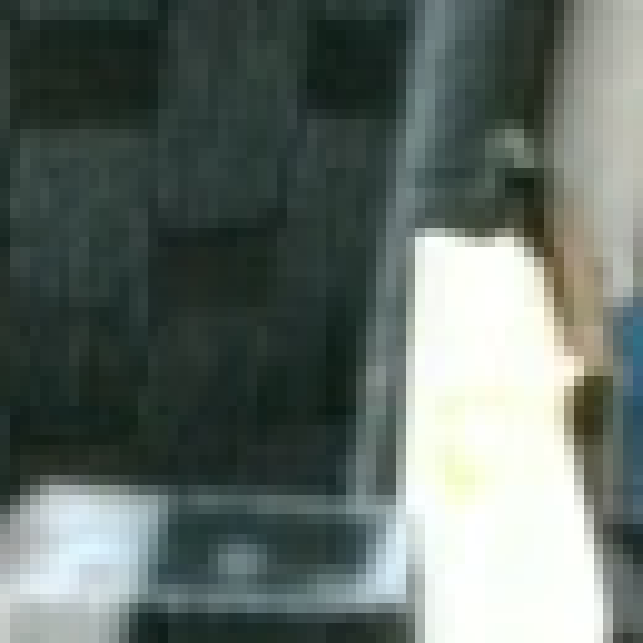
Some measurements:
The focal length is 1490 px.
**Question:** What distance separates the surface at (192, 192) from the surface at (4, 163)? Roughly is fine. Reply in plain English.
**Answer:** It comes to 2 inches.

**Question:** Depth reading at the surface at (133, 74)? Roughly is fine. Reply in plain English.
**Answer:** Somewhere near 15 inches.

**Question:** From where this photo was taken, how far away is the surface at (103, 469)? Roughly is fine. Reply in plain English.
**Answer:** Maybe 18 inches.

**Question:** Report the depth value at the surface at (4, 163). Roughly is fine. Reply in plain English.
**Answer:** About 15 inches from the camera.

**Question:** Checking: how far is the surface at (341, 74) from my camera right now? Roughly is fine. Reply in plain English.
**Answer:** It's 16 inches away.

